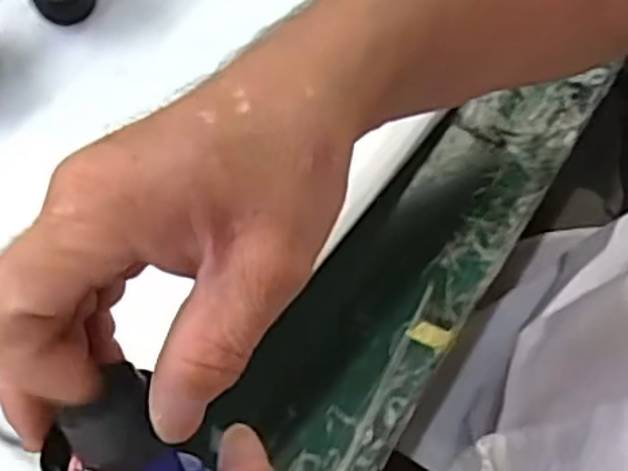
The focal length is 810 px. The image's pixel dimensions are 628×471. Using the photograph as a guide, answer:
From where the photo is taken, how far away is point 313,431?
391 millimetres

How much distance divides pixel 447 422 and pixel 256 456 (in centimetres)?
26.0

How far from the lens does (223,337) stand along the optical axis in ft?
0.728

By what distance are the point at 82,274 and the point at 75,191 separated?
22 mm

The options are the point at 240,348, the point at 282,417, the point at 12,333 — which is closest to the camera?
the point at 12,333

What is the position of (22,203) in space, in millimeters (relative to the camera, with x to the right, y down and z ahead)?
(-160, -18, 424)

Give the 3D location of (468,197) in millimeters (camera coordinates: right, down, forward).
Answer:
(84, -21, 464)

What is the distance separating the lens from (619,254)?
46.5cm

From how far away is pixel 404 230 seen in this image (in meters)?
0.454

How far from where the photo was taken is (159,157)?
8.29 inches

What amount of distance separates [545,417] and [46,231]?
273 millimetres

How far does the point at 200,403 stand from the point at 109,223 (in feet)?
0.198

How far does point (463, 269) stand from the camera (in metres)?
0.440

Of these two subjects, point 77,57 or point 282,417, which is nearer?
point 282,417

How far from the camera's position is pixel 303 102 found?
23.0 cm

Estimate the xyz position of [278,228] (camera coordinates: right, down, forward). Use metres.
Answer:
(-0.010, -0.002, 0.220)

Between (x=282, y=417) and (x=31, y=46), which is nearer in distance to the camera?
(x=282, y=417)

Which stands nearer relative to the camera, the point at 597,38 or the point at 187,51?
the point at 597,38

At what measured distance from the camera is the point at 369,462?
1.262 feet

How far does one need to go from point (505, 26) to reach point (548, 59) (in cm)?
4.2

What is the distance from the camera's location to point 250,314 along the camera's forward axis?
0.732ft

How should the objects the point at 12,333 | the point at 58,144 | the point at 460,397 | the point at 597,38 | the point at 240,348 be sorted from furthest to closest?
1. the point at 460,397
2. the point at 58,144
3. the point at 597,38
4. the point at 240,348
5. the point at 12,333

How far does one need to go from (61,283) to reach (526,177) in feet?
1.073
